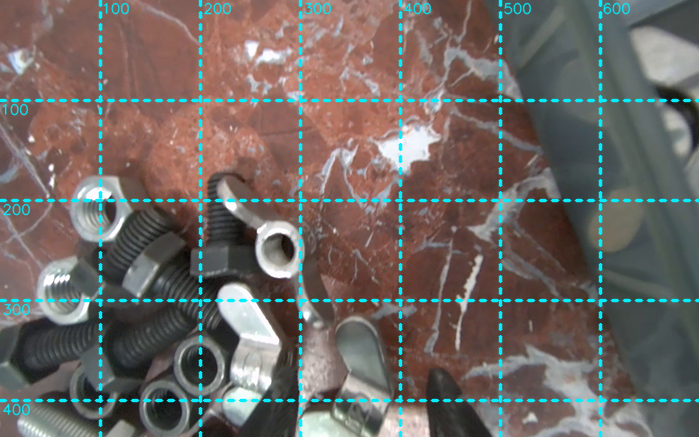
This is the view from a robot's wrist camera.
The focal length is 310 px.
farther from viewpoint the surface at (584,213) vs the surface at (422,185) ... The surface at (422,185).
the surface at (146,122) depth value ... 12.8 cm.
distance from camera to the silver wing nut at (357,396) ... 10.5 cm.
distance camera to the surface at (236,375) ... 10.7 cm.
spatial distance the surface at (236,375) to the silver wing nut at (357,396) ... 4.1 cm.
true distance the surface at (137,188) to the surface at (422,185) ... 11.3 cm.
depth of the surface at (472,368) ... 11.0 cm.
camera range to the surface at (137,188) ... 12.6 cm.
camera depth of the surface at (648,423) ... 9.9 cm.
